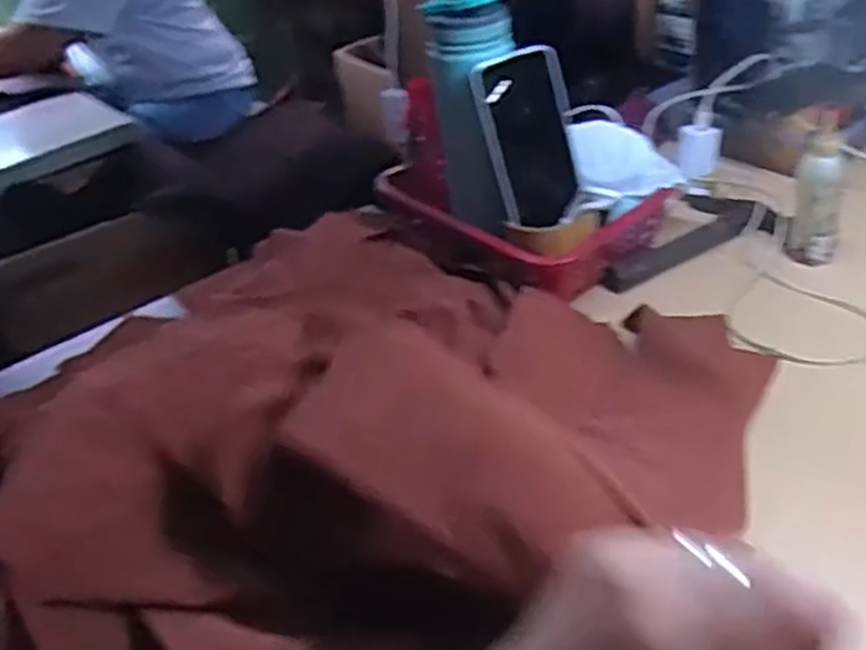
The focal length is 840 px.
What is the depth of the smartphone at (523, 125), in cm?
75.0
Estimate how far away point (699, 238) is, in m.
0.807
